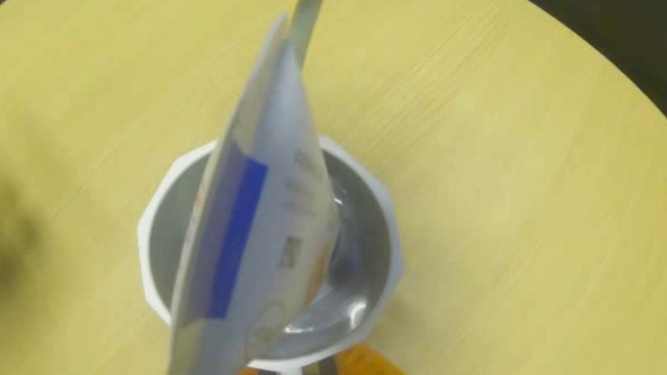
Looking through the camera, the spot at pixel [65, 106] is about 233 mm away.
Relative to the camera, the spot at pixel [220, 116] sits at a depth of 230 mm.
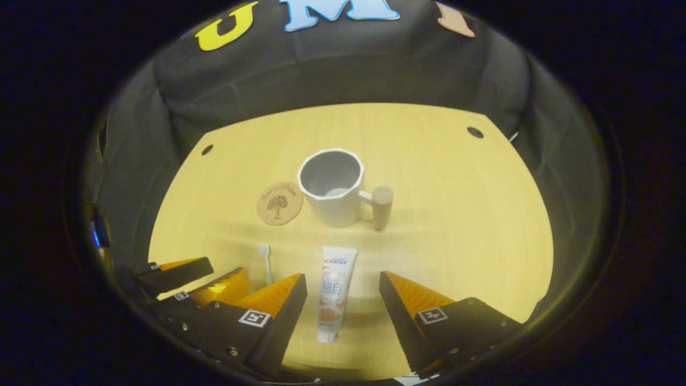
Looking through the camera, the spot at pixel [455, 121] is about 370 mm away.
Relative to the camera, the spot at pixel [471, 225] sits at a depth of 211 mm.
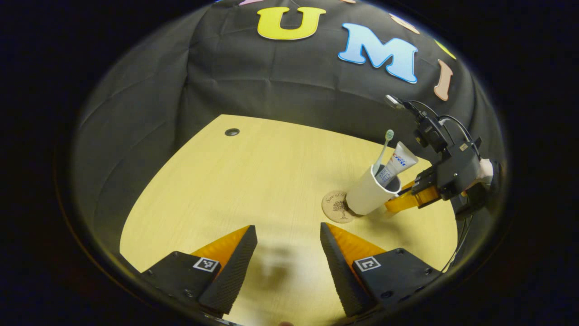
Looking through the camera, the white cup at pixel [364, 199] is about 275 mm away.
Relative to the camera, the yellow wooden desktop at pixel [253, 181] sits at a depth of 364 mm.
